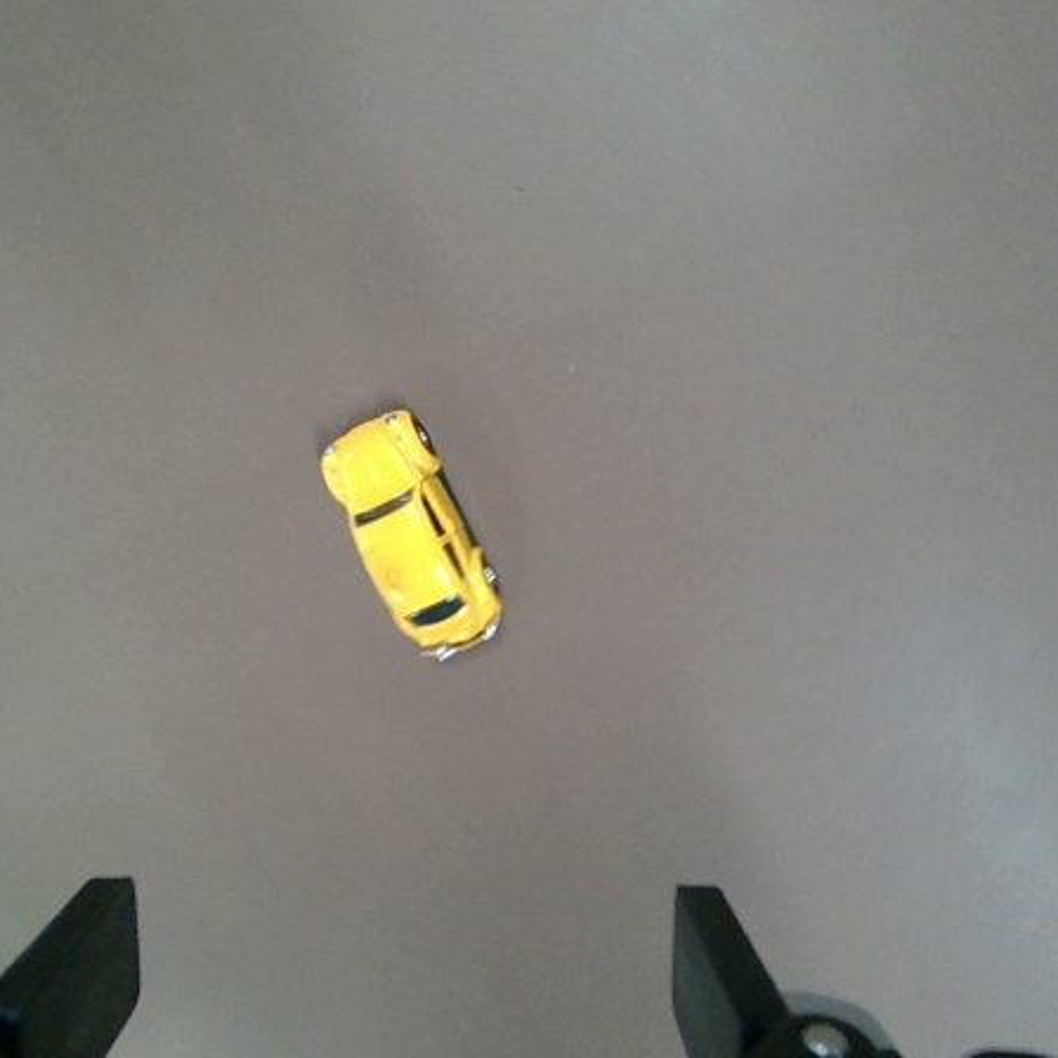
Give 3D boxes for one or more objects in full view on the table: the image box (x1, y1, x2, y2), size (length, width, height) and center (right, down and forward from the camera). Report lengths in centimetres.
1. yellow toy car: [321, 409, 503, 659]; [10.7, 4.5, 3.4]; [-4.8, 0.3, 40.0] cm

